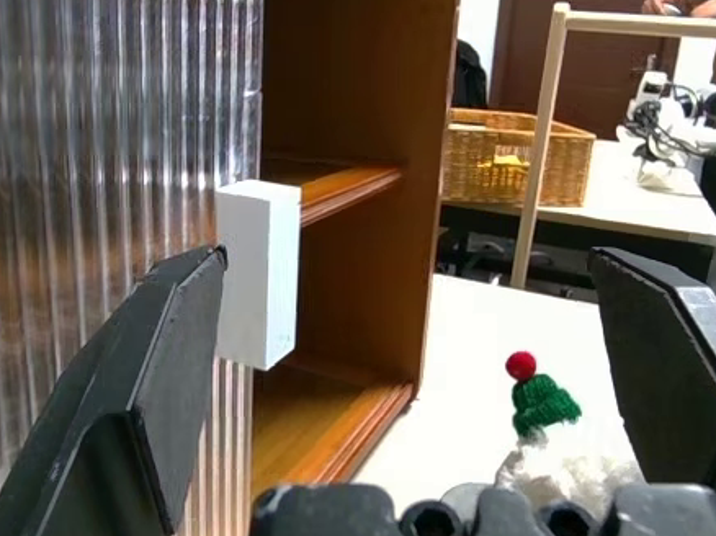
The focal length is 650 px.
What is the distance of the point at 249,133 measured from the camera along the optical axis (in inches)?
9.24

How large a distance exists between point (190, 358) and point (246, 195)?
12.5cm

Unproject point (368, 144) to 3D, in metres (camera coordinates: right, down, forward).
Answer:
(0.007, -0.091, 0.467)

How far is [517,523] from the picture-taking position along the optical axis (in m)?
0.063

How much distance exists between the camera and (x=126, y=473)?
0.075 metres

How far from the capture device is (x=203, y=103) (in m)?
0.213

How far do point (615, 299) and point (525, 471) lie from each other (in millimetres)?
189

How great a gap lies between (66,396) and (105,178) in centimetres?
12.5

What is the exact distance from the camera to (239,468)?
28.0cm

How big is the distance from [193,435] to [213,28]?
158 millimetres

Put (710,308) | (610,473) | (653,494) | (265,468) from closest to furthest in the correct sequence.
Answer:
(653,494), (710,308), (610,473), (265,468)

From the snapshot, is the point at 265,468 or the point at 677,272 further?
the point at 265,468

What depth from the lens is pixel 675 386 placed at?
0.084 metres

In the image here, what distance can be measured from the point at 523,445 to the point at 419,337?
221 mm

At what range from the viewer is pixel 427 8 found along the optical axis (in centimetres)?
42.2

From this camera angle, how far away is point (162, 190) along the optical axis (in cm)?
20.5

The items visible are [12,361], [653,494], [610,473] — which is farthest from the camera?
[610,473]

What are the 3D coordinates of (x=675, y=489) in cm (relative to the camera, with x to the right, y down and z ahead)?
(3.1, 2.2, 6.3)

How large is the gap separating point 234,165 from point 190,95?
3.3cm

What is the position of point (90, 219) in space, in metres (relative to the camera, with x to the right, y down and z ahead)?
(-0.076, -0.014, 0.182)

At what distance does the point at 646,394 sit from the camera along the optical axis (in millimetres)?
93

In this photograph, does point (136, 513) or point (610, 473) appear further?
point (610, 473)

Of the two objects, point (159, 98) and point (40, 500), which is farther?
point (159, 98)
